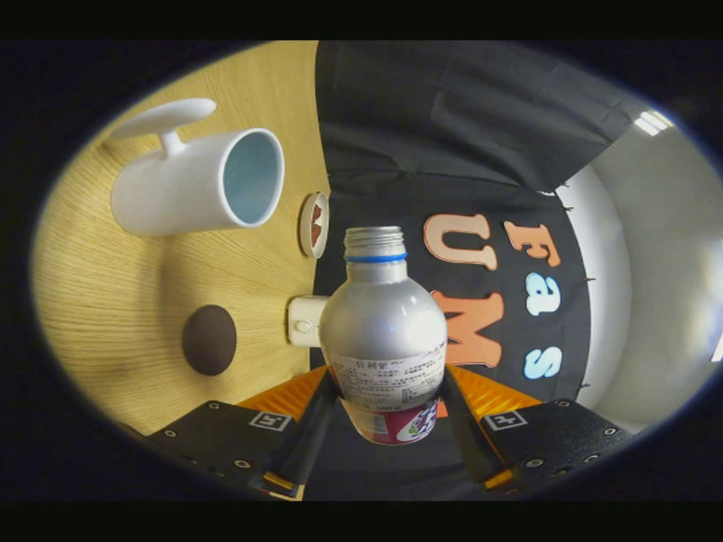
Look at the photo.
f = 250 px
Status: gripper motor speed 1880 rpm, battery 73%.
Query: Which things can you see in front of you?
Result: A bottle, a white mug, a dark round disc, a small dish, a small white box-like object and colourful letters
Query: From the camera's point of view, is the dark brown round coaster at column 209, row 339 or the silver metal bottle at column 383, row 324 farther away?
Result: The dark brown round coaster.
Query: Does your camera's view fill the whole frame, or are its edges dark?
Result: The edges are dark, with a curved black border around a fisheye-like view.
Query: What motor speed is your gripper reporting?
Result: My gripper motor is reporting a speed of 1880 rpm.
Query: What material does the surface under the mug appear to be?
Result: Wood
